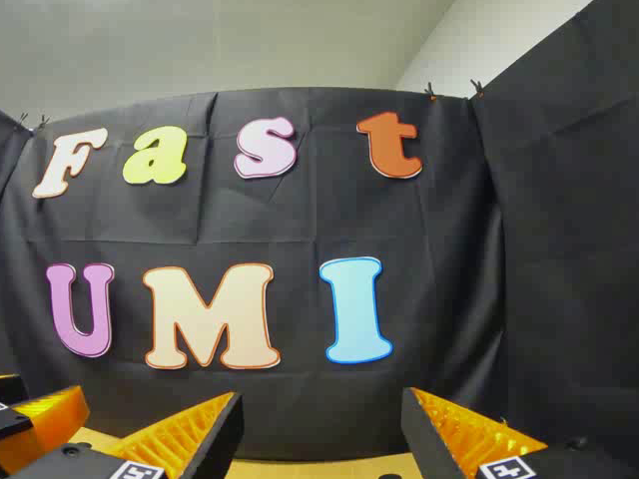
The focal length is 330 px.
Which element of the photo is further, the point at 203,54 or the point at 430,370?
the point at 203,54

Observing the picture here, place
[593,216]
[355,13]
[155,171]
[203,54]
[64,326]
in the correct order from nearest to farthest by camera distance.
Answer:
[593,216]
[64,326]
[155,171]
[355,13]
[203,54]

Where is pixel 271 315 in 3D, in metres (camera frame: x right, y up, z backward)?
(-0.121, -0.215, -0.768)

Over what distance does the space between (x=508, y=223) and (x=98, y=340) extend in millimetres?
1233

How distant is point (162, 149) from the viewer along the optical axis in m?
0.894

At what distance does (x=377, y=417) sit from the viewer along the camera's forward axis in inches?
27.62

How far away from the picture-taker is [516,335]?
0.751 m

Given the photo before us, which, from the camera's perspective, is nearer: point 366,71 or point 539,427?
point 539,427

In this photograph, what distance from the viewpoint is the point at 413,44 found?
169.2cm

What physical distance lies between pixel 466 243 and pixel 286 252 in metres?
0.510

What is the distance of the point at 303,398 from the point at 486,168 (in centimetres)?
95.8

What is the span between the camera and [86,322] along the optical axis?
0.687 metres

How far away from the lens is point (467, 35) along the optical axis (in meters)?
1.120

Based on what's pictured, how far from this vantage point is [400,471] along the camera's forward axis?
1.945 ft

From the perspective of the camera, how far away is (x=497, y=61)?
945mm

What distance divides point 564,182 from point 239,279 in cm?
89.6

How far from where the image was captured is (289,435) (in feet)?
2.210

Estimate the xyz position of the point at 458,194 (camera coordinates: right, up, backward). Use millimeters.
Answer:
(422, 160, -896)

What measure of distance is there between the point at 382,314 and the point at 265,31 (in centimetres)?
198.0

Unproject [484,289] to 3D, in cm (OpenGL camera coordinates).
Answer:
(47.6, -16.1, -82.2)

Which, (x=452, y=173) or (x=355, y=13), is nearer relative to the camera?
(x=452, y=173)

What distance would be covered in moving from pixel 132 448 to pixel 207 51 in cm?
236.0

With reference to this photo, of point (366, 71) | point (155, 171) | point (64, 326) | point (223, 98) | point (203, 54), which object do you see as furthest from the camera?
point (366, 71)
